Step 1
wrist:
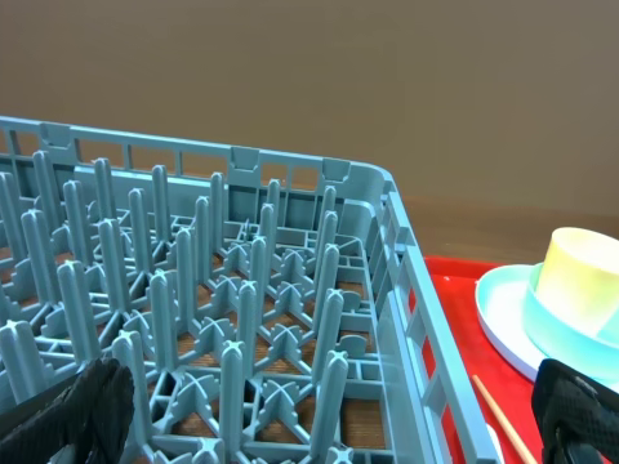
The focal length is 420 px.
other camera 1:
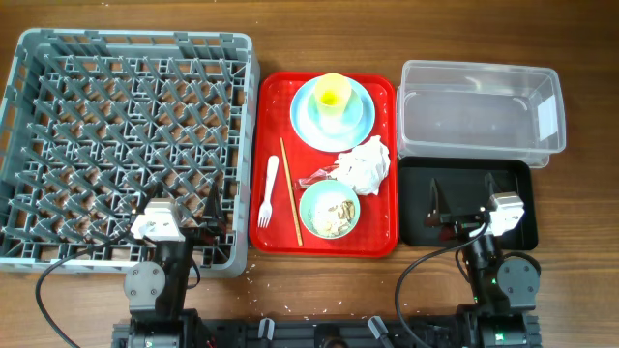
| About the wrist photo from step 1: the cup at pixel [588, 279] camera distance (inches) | 12.8 |
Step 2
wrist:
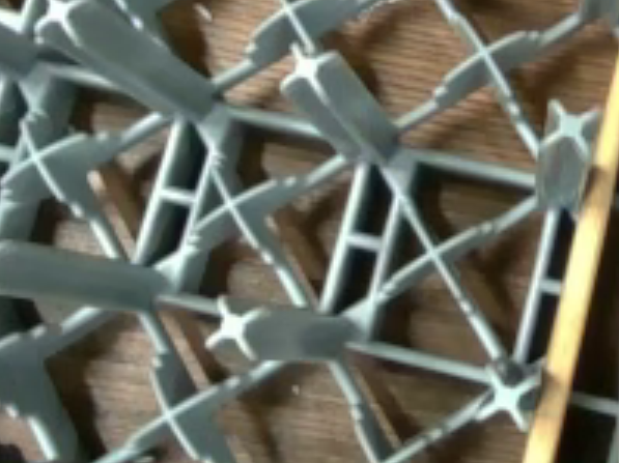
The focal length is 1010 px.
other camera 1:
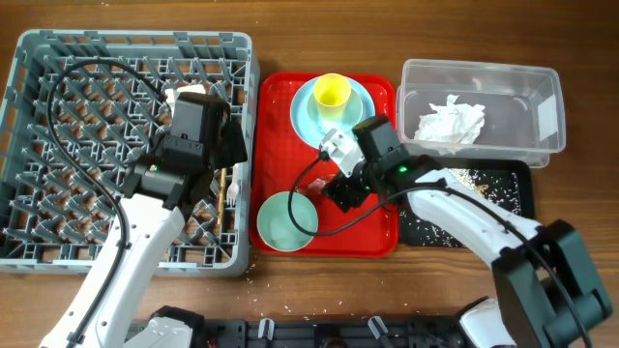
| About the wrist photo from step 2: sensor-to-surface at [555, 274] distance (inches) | 10.4 |
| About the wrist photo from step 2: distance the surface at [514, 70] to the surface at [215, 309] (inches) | 4.1 |
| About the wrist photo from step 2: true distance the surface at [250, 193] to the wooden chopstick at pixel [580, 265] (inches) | 3.5 |
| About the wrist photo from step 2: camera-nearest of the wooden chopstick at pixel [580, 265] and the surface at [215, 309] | wooden chopstick at pixel [580, 265] |
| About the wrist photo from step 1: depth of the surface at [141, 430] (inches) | 9.5 |
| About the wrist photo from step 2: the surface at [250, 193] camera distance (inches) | 10.8 |
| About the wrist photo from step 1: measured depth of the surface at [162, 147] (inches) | 17.0 |
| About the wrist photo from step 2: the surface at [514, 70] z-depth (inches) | 11.0 |
